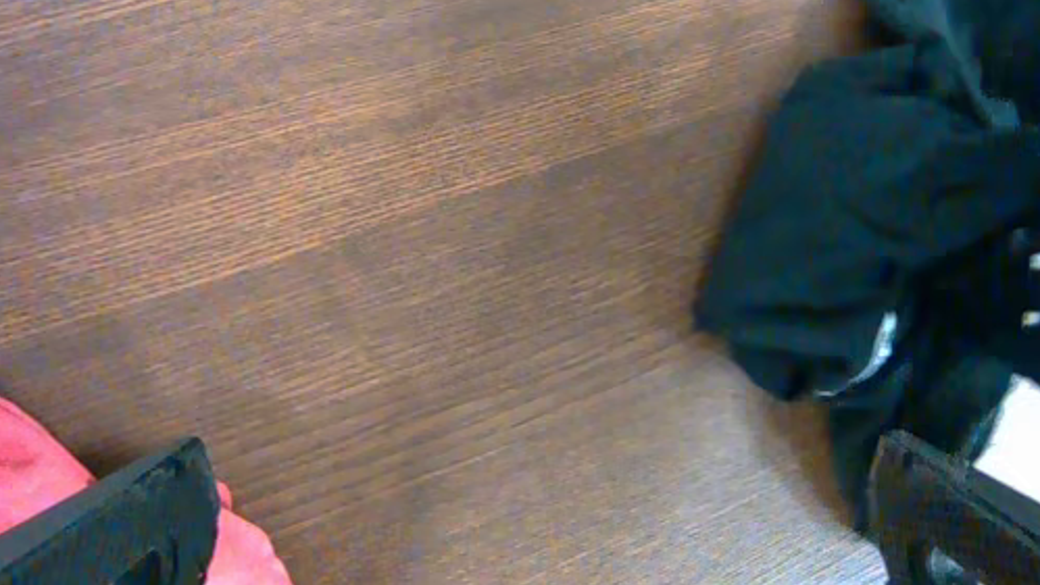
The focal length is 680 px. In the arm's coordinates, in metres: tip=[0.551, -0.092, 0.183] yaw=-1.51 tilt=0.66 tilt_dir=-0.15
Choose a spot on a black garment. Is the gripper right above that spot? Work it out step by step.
Black garment: pixel (932, 144)
Where the gripper would land: (472, 396)
Offset right in the image ≈ 0.190 m
Offset up in the image ≈ 0.107 m
Image right, in the arm's axes = (cos(yaw), sin(yaw)) = (cos(-1.51), sin(-1.51)) = (0.061, -0.998)
Image up, in the arm's axes = (-sin(yaw), cos(yaw)) = (0.998, 0.061)
Move = offset right × image right + offset up × image up = 0.190 × (0.061, -0.998) + 0.107 × (0.998, 0.061) = (0.118, -0.183) m
Target = tip + move = (0.551, -0.092) + (0.118, -0.183) = (0.669, -0.275) m
Distance to move = √(0.118² + (-0.183)²) = 0.218 m
Lined up (within 0.02 m)? 0.218 ≥ 0.02, so no
